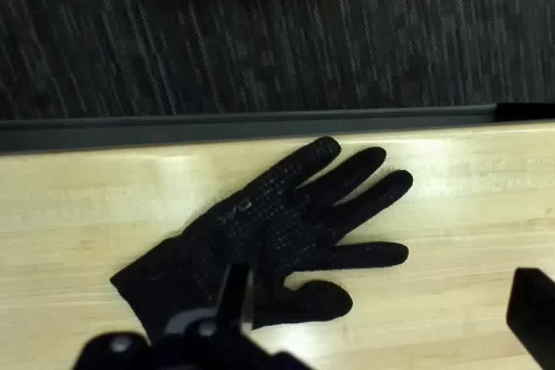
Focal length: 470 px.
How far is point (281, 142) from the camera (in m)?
0.354
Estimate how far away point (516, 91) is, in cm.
121.6
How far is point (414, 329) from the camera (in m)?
0.411
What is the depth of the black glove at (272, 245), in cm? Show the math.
Actual span ≈ 12.0 cm
Endpoints: (236, 192), (322, 319)
Span in the image = √((322 − 236)² + (319 − 192)²) = 153 px
Distance = focal length × actual span / span in the image = 470 × 12.0 / 153 = 36.9 cm
